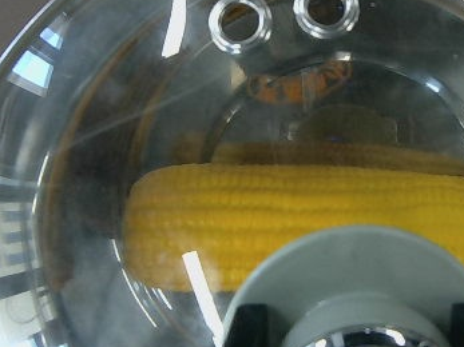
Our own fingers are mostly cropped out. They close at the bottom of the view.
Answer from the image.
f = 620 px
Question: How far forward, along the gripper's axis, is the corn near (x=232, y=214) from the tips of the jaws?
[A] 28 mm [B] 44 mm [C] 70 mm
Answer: C

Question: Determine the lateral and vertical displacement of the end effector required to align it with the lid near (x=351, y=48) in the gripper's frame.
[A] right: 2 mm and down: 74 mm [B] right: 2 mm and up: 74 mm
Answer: B

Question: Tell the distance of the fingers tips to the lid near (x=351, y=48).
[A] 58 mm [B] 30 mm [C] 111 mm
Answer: C

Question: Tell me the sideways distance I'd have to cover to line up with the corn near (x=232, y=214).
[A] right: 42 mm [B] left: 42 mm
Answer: B

